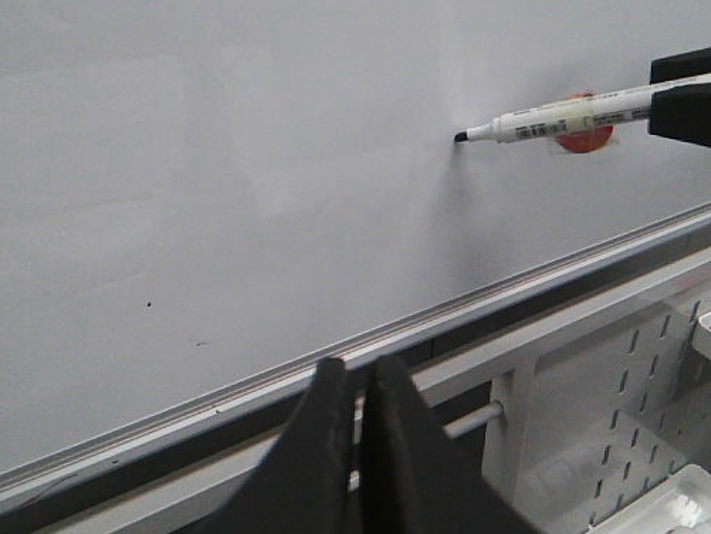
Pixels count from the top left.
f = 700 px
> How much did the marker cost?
The photo doesn't show what the marker cost, so I can't tell.
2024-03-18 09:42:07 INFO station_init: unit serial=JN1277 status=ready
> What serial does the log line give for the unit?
The log line gives the serial as JN1277.
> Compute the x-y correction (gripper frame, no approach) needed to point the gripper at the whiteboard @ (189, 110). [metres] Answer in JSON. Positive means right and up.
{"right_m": -0.064, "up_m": 0.012}
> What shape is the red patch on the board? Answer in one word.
Round
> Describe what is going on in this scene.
A black gripper holds a marker with its dark tip close to a large, mostly blank board. Below the board is a pale metal frame with a slotted panel at the right, and the dark fingers of another gripper show at the bottom edge.
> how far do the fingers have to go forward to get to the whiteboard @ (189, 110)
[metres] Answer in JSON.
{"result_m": 0.172}
